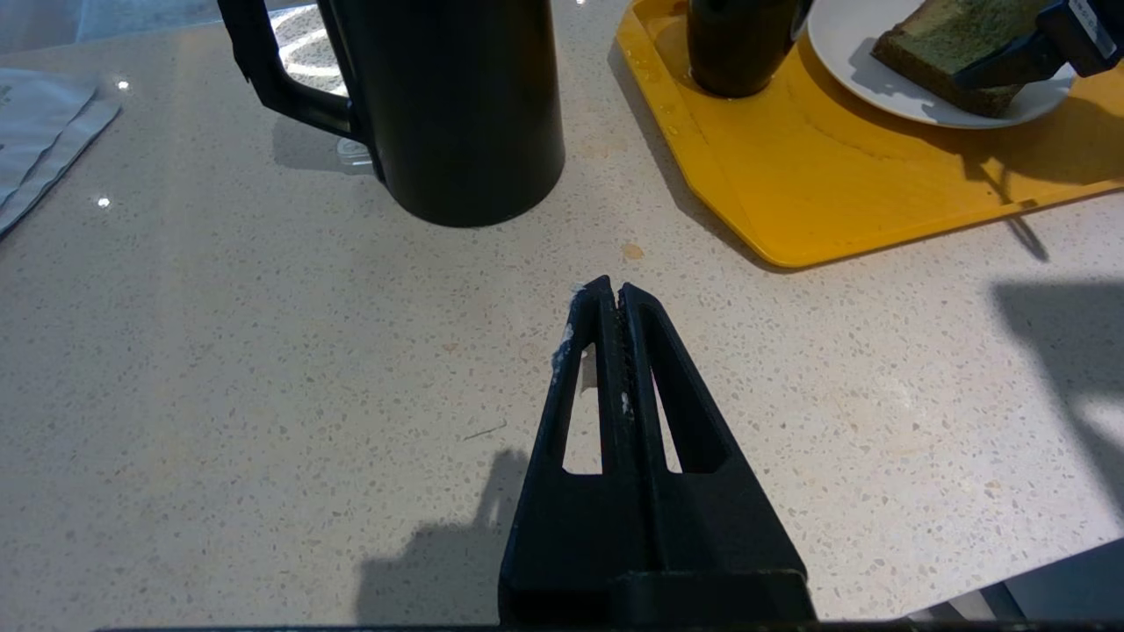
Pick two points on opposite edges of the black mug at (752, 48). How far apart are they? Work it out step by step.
Real size: about 7.4 cm
Edges: (688, 48), (790, 48)
Size in pixels = 790 - 688 = 102 px
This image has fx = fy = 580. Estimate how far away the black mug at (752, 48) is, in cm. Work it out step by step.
Depth = focal length * real size / size in pixels = 580 * 7.4 / 102 = 42.1 cm
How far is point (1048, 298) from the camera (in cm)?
36.3
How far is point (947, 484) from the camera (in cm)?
30.7
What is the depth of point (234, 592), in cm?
28.2
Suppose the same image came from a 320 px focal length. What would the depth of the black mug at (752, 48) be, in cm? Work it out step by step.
Depth = focal length * real size / size in pixels = 320 * 7.4 / 102 = 23.2 cm
